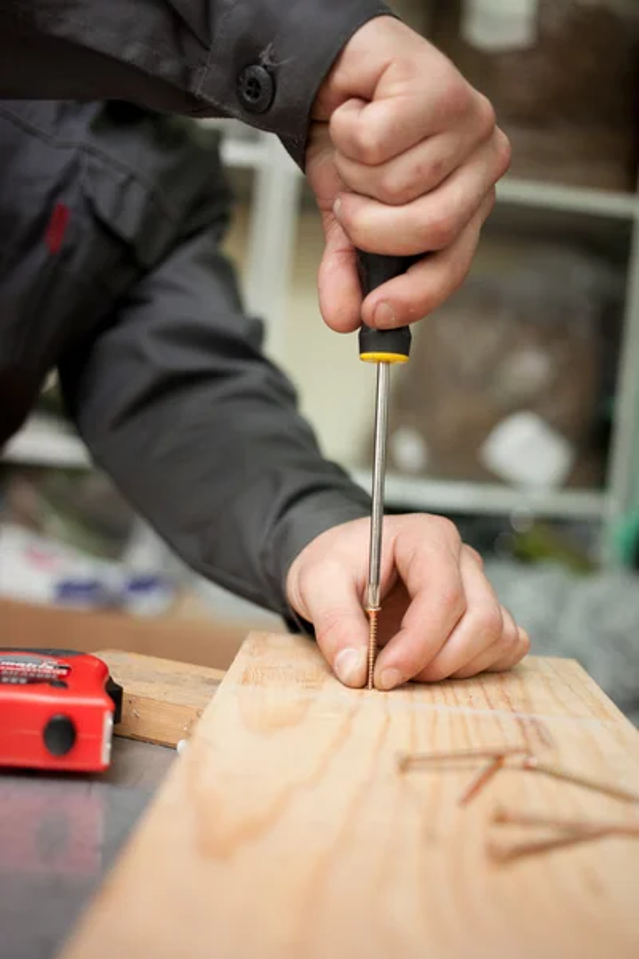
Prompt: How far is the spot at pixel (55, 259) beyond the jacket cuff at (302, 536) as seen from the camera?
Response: about 111 millimeters

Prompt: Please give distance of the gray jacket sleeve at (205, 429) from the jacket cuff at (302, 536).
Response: about 103 millimeters

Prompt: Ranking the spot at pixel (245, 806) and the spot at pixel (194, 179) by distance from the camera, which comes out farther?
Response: the spot at pixel (194, 179)

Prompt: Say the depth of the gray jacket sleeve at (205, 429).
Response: about 702 millimeters

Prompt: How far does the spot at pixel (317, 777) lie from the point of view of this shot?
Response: about 459 millimeters

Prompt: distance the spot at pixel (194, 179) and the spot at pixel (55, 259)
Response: about 98 millimeters

